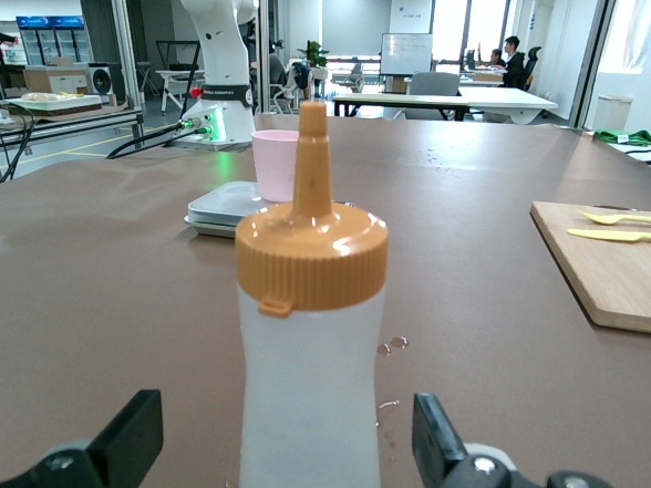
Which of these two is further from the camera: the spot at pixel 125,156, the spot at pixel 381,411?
the spot at pixel 125,156

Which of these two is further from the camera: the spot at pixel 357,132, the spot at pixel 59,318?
the spot at pixel 357,132

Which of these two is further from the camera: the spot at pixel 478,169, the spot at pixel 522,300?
the spot at pixel 478,169

